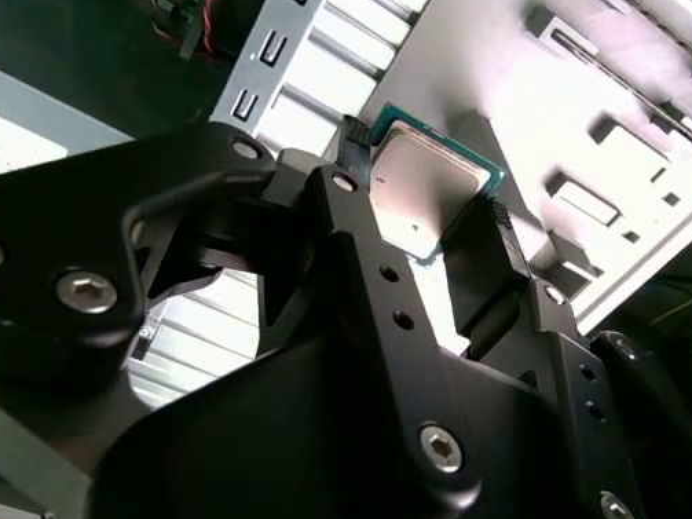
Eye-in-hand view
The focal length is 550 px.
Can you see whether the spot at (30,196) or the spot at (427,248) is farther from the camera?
the spot at (427,248)
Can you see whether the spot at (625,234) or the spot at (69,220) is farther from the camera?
the spot at (625,234)
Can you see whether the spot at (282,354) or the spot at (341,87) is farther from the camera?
the spot at (341,87)
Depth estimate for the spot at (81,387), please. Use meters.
0.067 m
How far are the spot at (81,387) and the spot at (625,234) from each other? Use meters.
0.442 m
